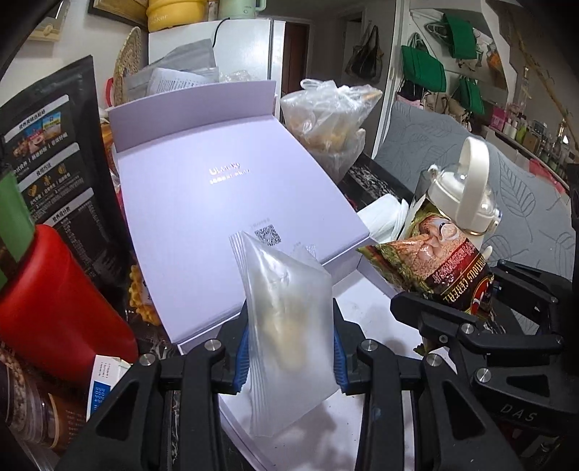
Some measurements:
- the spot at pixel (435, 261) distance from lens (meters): 0.097
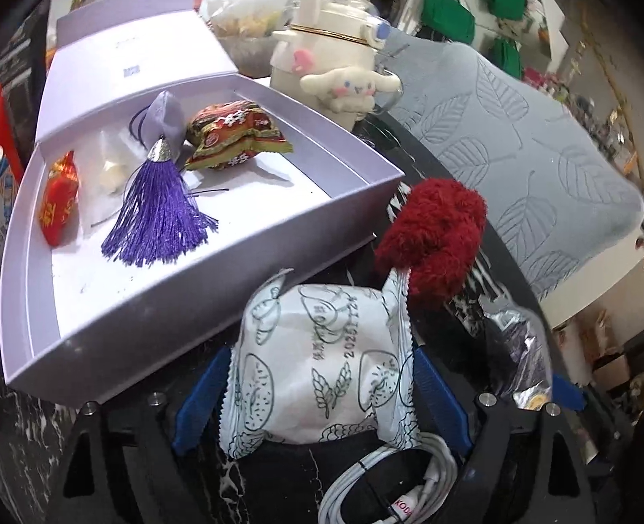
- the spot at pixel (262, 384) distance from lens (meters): 0.077
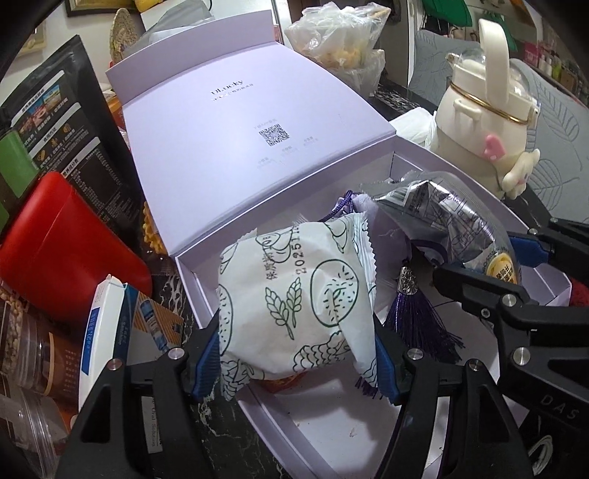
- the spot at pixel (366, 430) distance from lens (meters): 0.105
